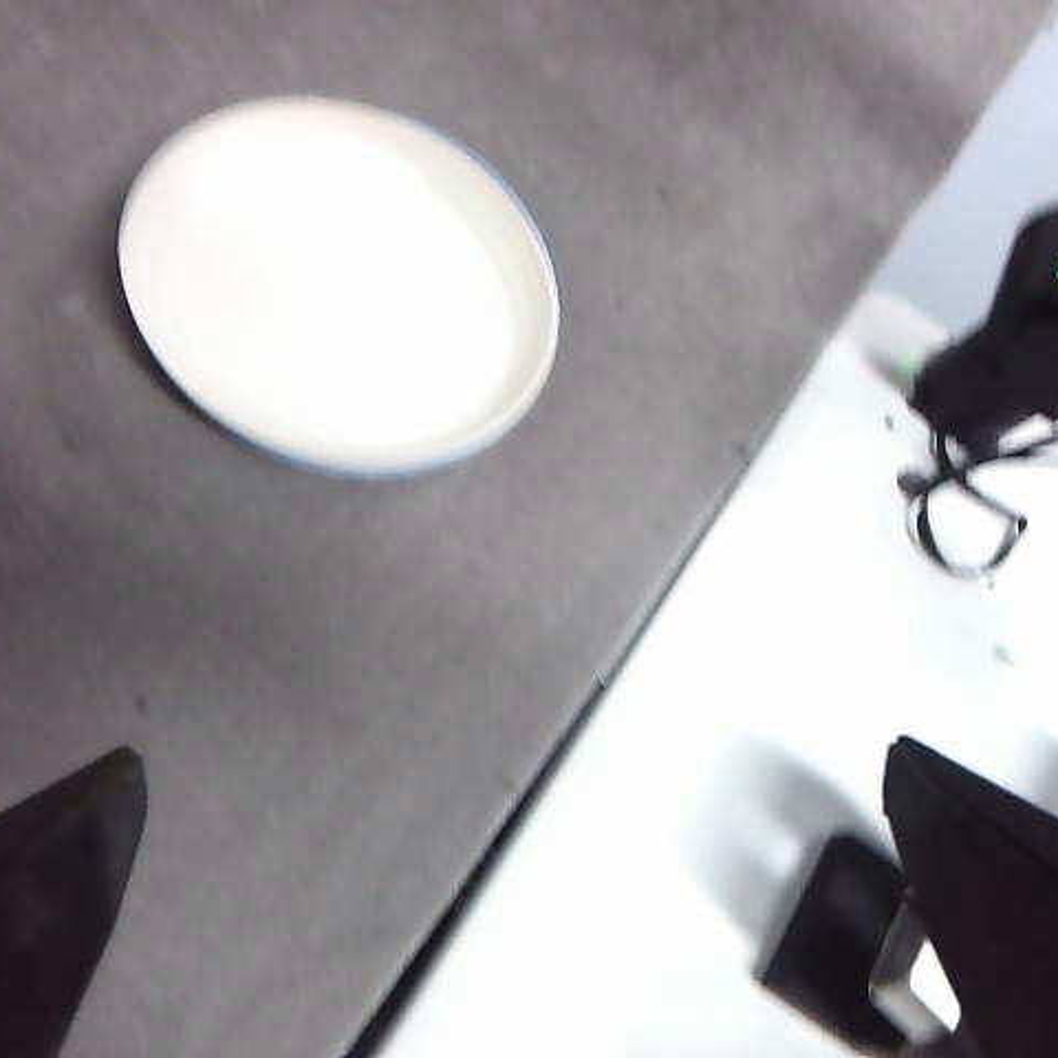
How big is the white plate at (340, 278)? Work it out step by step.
Actual span ≈ 20.6 cm
Edge pixels: (125, 199), (549, 369)
Span in the image = sqrt((549 - 125)^2 + (369 - 199)^2) = 457 px
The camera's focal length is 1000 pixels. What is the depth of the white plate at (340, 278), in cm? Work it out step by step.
Distance = focal length * actual span / span in the image = 1000 * 20.6 / 457 = 45.1 cm
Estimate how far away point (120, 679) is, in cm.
41.7
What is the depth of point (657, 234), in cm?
57.0
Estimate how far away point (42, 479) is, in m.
0.435
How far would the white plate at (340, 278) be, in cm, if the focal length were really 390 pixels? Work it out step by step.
Distance = focal length * actual span / span in the image = 390 * 20.6 / 457 = 17.6 cm
